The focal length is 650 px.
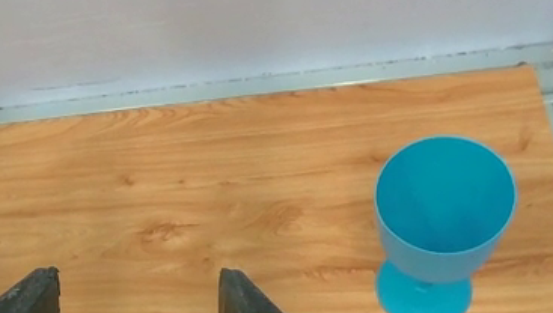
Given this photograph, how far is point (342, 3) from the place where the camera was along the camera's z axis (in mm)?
635

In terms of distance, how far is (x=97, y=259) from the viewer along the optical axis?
0.601 metres

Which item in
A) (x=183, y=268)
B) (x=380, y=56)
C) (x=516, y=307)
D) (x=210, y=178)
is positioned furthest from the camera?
(x=380, y=56)

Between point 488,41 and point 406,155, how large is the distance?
0.296 meters

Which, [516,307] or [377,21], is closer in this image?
[516,307]

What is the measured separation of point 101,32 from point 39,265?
24.1cm

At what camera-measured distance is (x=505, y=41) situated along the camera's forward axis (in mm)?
698

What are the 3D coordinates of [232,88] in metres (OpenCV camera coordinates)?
(-0.049, -0.072, 0.698)

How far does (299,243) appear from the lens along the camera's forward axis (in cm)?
59.2

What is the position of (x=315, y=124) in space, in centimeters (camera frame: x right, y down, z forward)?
(3.5, -3.1, 65.7)

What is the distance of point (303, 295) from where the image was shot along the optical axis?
566 millimetres

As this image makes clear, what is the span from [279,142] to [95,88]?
0.222 meters

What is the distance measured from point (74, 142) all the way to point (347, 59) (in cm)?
29.9

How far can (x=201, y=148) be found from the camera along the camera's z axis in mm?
655

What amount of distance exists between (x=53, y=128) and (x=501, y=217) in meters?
0.465

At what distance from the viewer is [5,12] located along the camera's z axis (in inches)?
23.84

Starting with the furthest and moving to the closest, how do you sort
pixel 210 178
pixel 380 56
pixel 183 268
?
pixel 380 56
pixel 210 178
pixel 183 268

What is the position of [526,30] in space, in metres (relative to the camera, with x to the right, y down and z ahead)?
(0.236, -0.120, 0.686)

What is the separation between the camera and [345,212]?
0.604m

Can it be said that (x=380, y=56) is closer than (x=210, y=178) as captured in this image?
No

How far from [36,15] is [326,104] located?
0.978 ft

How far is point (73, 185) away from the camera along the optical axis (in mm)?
646

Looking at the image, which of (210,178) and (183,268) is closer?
(183,268)
